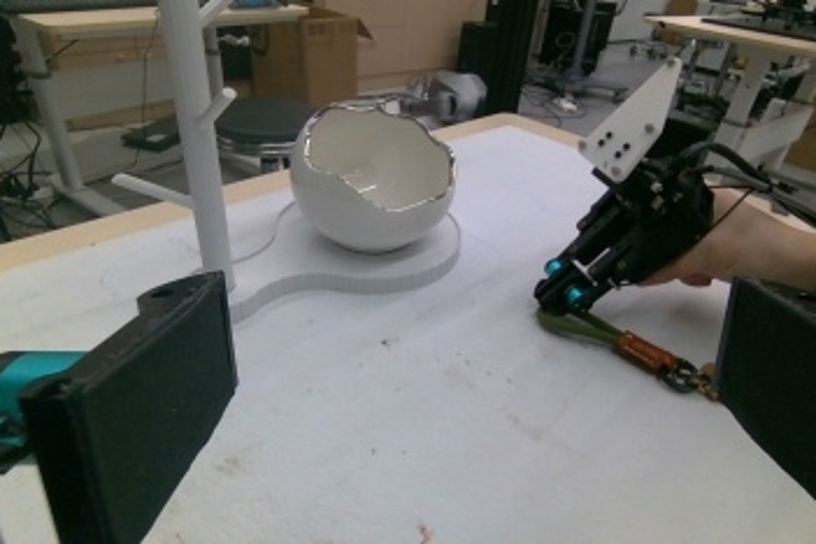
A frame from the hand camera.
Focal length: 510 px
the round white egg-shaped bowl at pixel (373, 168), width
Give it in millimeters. roughly 128 mm
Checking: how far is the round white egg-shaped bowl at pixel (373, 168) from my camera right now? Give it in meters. I'd estimate 0.457 m.
